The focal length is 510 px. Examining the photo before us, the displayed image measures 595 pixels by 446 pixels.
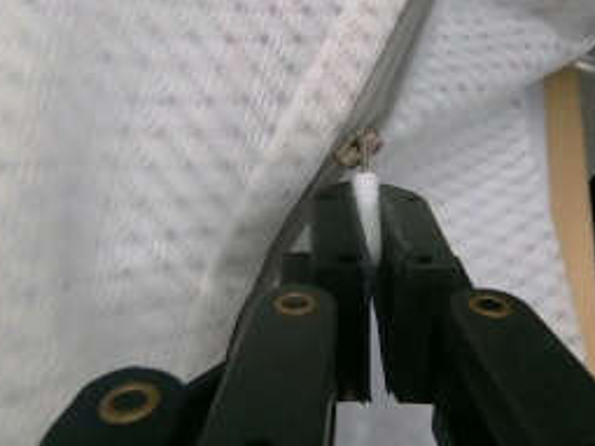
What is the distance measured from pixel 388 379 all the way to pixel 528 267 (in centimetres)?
9.8

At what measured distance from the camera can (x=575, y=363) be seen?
6.0 centimetres

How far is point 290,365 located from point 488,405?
0.96 inches

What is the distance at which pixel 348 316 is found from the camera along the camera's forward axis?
3.34 inches

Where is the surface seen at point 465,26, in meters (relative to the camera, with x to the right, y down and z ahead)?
(0.061, -0.071, 0.181)

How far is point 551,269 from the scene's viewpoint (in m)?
0.168

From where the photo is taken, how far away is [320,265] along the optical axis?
85mm

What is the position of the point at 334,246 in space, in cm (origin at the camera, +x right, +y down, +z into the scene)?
(0.7, 0.4, 9.0)

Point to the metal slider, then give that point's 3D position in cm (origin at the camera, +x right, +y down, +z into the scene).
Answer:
(360, 150), at (1.7, -1.9, 13.2)

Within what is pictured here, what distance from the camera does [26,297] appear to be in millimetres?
120

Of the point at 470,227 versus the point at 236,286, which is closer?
the point at 236,286

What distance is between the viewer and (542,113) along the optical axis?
203 mm

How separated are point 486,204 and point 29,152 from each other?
5.42 inches

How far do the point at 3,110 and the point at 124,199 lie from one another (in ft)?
0.119

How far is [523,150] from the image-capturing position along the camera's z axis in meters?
0.185

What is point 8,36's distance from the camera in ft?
0.462

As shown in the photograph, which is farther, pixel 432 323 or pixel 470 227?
pixel 470 227

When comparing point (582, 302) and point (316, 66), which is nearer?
point (316, 66)
